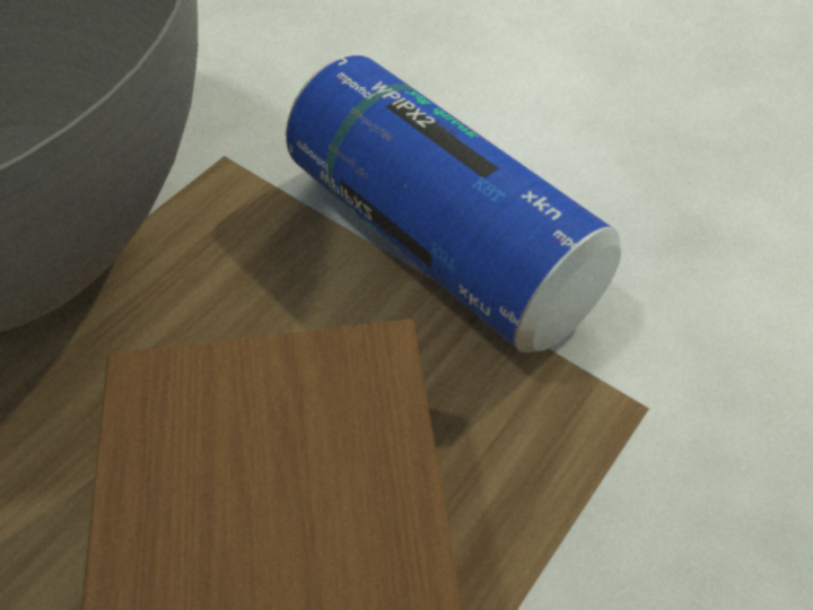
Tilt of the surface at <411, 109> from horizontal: 10°
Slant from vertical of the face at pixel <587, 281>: 0°
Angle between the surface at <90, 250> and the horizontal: 65°
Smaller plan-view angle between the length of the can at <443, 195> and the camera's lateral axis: 47°
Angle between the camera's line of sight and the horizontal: 54°
